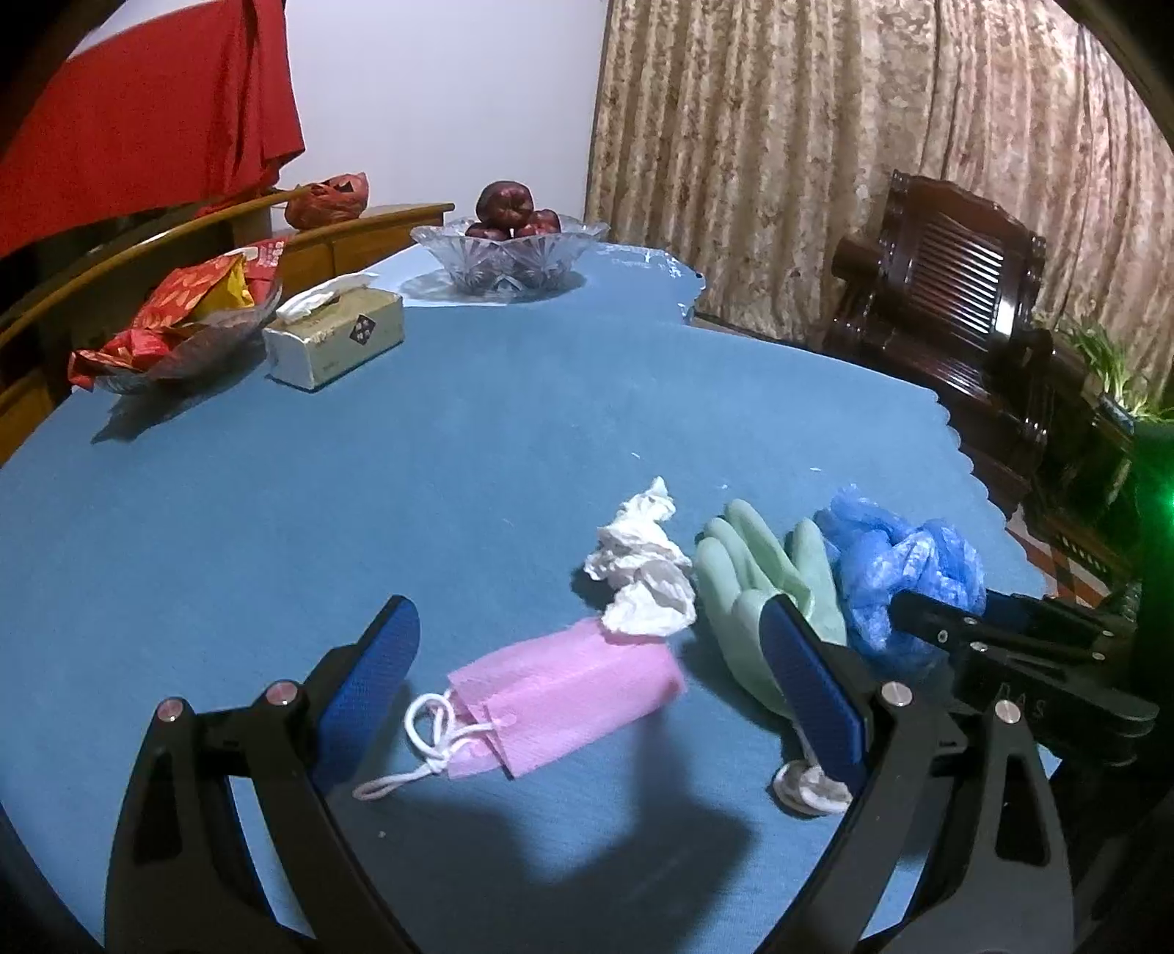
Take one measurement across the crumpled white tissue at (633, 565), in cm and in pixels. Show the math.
Actual size ≈ 4.0 cm
Endpoints: (590, 577), (682, 552)
Size in pixels = √((682 − 590)² + (577 − 552)²) = 95 px
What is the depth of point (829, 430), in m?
0.325
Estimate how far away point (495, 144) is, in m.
1.546
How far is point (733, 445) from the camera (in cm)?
29.8
